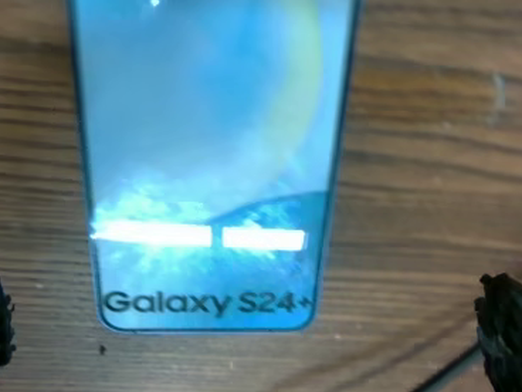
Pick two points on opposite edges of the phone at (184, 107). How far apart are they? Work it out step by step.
True size: about 7.4 cm
Opposite edges: (78, 107), (342, 107)
Size in the image = 342 - 78 = 264 px
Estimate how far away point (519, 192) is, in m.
0.156
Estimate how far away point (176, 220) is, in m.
0.142
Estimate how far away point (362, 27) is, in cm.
13.1
